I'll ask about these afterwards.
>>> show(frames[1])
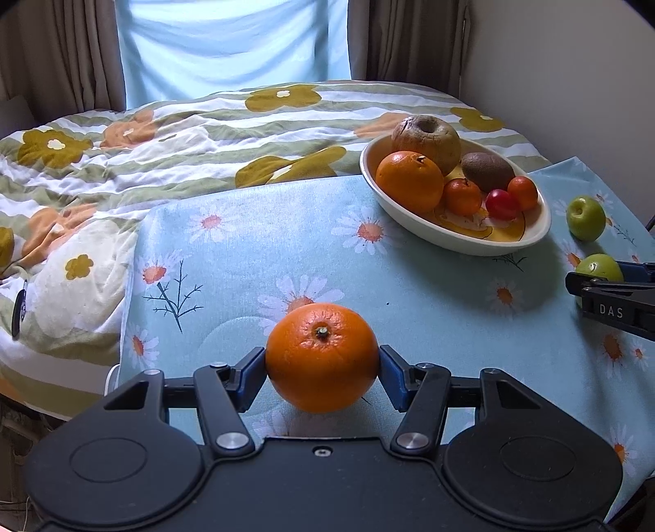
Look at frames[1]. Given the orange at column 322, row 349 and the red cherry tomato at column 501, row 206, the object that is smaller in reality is the red cherry tomato.
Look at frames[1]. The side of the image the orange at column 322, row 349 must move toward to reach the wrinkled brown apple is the right.
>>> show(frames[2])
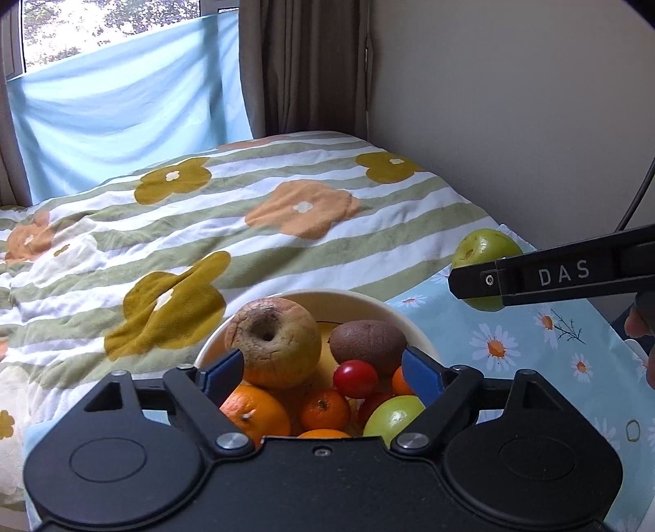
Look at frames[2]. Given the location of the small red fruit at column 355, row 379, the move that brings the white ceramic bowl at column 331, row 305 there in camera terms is 1.6 cm right, 4.9 cm down and 6.7 cm back.
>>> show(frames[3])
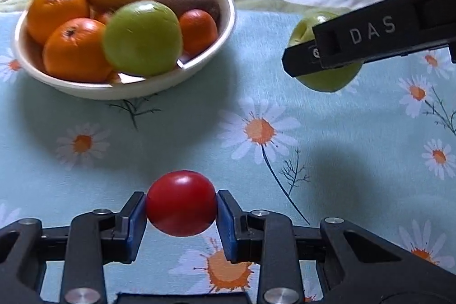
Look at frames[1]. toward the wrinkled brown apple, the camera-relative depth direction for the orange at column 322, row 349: farther
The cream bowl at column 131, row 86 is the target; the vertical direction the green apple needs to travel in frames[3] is down.
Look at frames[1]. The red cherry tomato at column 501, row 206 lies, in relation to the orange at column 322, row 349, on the right side of it in the image.
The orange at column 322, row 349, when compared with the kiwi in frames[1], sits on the left.
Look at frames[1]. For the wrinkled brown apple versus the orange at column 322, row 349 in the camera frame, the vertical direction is up.
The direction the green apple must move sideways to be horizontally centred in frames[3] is right.
